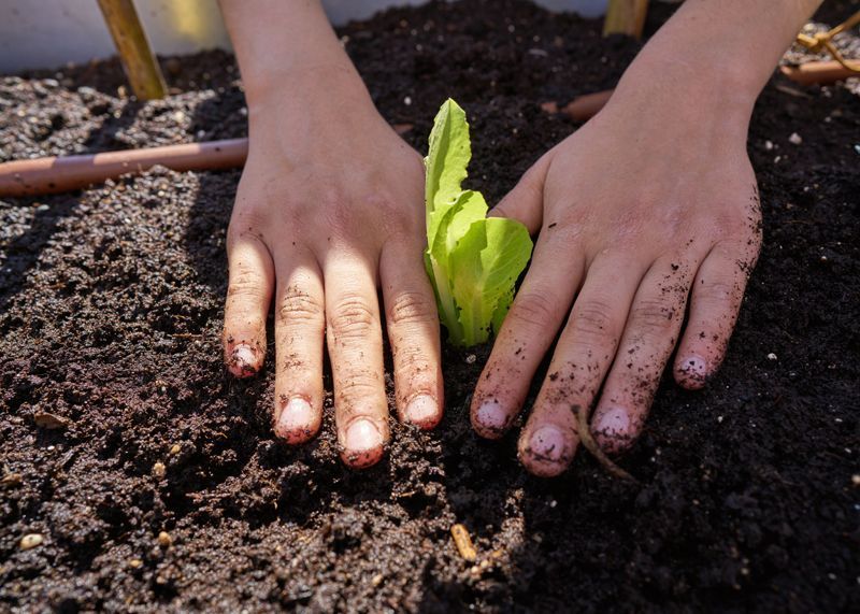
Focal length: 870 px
### how long the lettuce seedling in real life
Answer in cm. Format: JSON
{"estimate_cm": 9.9}

### I'd like to know the width of the lettuce seedling. Answer in cm. Format: JSON
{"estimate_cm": 4.1}

### What would you say the width of the root located at <596, 447> is? Answer in cm. Format: JSON
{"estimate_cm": 0.4}

### What is the depth value of the lettuce seedling? Answer in cm. Format: JSON
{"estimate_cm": 34.9}

